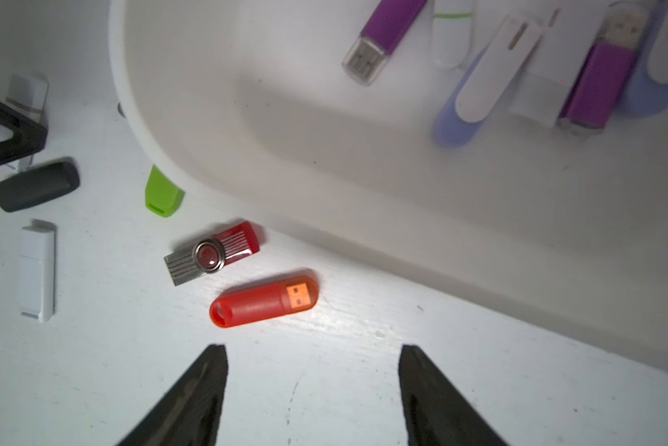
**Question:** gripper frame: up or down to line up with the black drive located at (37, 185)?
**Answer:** up

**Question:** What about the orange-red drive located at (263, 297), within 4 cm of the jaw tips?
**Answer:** nope

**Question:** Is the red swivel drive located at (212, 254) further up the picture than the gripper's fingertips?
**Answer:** yep

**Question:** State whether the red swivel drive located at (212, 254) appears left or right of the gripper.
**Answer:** left

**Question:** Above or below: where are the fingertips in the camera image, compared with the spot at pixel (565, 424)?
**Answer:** above

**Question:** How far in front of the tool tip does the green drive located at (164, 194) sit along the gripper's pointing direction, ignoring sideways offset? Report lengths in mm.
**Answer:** approximately 73 mm

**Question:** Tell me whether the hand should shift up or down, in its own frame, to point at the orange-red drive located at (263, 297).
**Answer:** down

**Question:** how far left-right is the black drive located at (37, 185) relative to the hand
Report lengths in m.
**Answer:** left by 0.160 m

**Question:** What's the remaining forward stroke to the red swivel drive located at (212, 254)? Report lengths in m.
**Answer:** approximately 0.058 m

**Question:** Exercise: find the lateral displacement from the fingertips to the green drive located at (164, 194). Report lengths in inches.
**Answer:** left by 3.1 in

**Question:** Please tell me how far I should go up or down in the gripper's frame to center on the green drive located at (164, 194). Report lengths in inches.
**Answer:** up by 1.0 in

